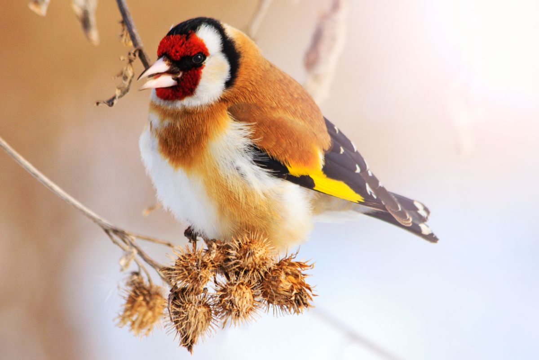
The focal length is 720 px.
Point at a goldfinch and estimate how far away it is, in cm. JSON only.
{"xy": [251, 145], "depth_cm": 24.0}
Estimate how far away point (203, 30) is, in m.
0.23
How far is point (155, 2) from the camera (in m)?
0.30
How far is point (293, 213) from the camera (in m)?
0.25
